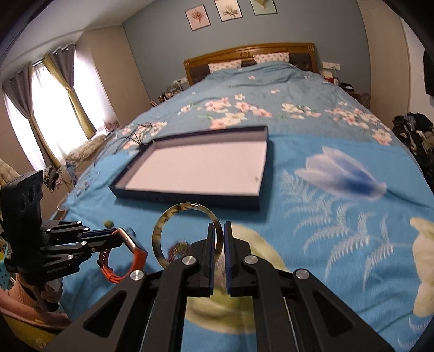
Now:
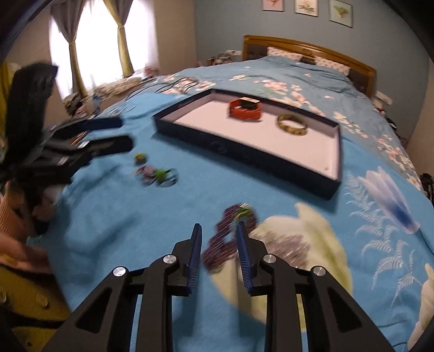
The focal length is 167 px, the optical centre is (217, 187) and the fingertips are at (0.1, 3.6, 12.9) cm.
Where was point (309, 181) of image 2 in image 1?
[234, 202]
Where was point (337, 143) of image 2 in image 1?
[265, 148]
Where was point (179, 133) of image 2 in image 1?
[131, 194]
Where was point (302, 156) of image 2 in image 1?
[232, 177]
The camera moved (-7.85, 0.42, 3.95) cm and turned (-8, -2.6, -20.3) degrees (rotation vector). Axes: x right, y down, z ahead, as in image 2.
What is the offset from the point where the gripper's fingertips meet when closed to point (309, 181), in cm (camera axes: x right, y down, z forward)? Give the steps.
Same point in image 1: (234, 202)
Lens distortion: too large to triangulate
Depth ≈ 16.6 cm
Right of the camera ≈ 10.3 cm
Down from the camera ≈ -0.7 cm
Offset = (right, down, depth) - fingertips = (10.3, -0.7, 16.6) - (0.1, 3.6, 12.9) = (10.2, -4.3, 3.7) cm
Would closing now pinch that exact spot? no
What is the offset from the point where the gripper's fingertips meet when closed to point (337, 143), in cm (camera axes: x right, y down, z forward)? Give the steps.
Same point in image 1: (265, 148)
Lens distortion: too large to triangulate
Depth ≈ 21.6 cm
Right of the camera ≈ 19.8 cm
Down from the camera ≈ -7.2 cm
Offset = (right, down, depth) - fingertips = (19.8, -7.2, 21.6) - (0.1, 3.6, 12.9) = (19.7, -10.8, 8.7) cm
Would closing now pinch that exact spot? no
